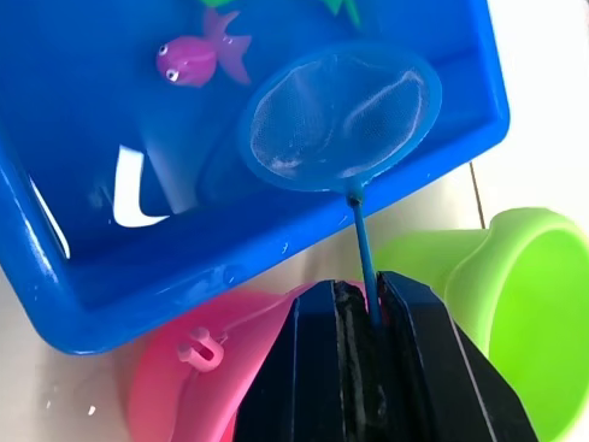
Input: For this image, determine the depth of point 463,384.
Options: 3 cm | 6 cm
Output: 6 cm
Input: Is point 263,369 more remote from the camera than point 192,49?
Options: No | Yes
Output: No
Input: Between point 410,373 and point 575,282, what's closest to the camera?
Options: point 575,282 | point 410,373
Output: point 410,373
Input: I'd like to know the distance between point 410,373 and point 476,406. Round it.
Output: 1 cm.
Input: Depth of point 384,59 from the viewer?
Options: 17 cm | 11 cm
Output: 17 cm
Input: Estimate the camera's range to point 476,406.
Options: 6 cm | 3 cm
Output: 6 cm
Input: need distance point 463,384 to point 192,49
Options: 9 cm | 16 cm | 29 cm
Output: 16 cm
